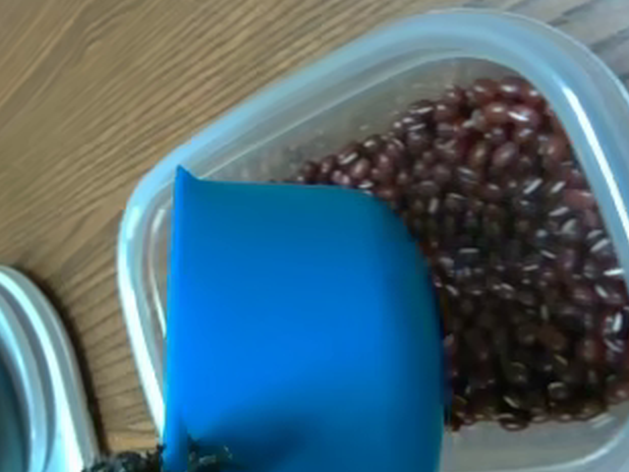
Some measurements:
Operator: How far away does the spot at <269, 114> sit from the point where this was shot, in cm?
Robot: 18.1
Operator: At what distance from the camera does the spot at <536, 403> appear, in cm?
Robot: 18.0
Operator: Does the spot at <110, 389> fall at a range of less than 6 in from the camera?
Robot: no
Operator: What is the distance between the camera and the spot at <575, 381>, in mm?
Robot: 173
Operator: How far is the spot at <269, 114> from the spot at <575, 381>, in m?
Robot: 0.101
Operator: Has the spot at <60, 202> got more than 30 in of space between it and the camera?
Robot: no
